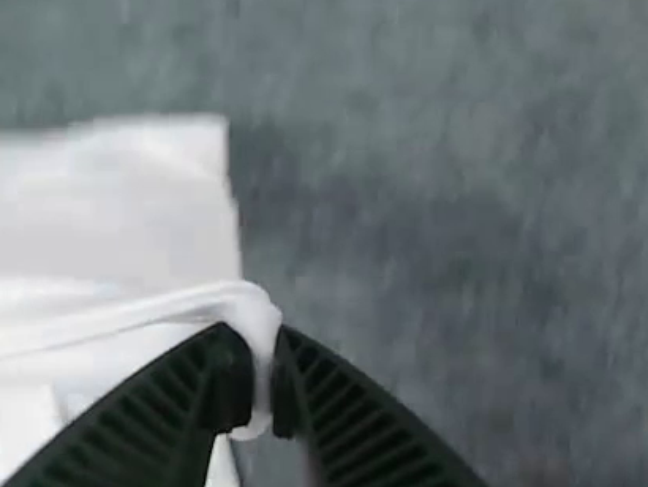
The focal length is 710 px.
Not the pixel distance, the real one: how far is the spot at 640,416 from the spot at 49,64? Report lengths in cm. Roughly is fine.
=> roughly 23 cm
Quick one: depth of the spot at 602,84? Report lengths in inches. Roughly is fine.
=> roughly 10 in
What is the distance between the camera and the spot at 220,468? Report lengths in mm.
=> roughly 225 mm
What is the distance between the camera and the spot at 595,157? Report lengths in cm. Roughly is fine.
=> roughly 26 cm
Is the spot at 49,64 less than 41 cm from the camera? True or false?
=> true
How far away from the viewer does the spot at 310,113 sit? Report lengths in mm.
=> roughly 244 mm
